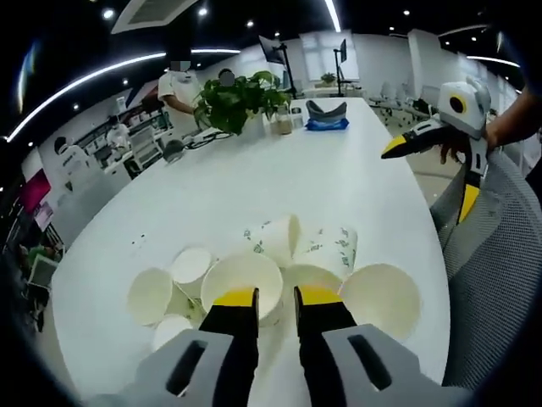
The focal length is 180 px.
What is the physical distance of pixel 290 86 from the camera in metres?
1.820

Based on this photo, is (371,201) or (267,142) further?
(267,142)

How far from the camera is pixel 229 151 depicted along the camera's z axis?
0.669 m

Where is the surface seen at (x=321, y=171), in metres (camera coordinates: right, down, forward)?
(0.111, -0.073, 0.413)

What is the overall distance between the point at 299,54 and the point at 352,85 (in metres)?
3.034

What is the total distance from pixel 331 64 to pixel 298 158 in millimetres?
5511

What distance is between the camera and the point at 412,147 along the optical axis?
19.6 cm

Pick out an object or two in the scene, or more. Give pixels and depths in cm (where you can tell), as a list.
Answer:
- grey mesh chair (491,280)
- potted plant (237,100): 54.4 cm
- table (389,186): 31.9 cm

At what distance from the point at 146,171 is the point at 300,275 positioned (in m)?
1.019

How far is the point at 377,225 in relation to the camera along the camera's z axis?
256 millimetres

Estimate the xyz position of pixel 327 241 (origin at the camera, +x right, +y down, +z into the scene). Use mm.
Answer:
(55, 41, 180)

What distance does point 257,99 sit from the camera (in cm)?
59.9

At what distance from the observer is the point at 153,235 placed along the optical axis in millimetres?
346

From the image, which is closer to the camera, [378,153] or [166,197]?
[378,153]

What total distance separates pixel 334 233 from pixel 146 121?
5543 mm

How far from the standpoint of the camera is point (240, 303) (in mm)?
85

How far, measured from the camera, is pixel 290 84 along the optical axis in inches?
71.04
